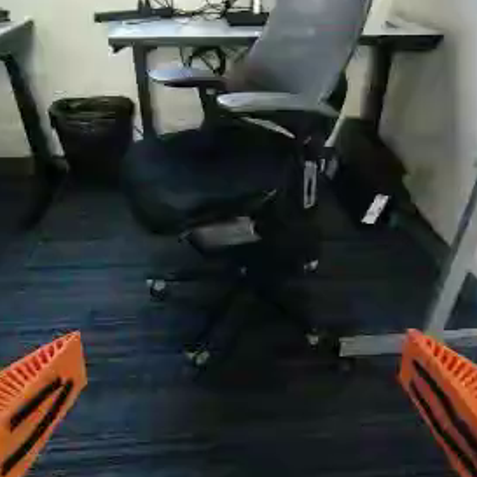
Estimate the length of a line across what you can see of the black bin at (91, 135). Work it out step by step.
Real span ~ 39.4 cm
Opposite edges: (91, 98), (91, 180)
Span in the image = 180 - 98 = 82 px
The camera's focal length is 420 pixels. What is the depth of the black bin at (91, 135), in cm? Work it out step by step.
Depth = focal length * real span / span in the image = 420 * 39.4 / 82 = 201.8 cm
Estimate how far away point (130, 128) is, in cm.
209.9
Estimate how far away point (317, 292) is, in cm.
150.3
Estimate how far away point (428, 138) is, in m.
1.71
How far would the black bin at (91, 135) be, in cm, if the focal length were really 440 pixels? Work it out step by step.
Depth = focal length * real span / span in the image = 440 * 39.4 / 82 = 211.4 cm
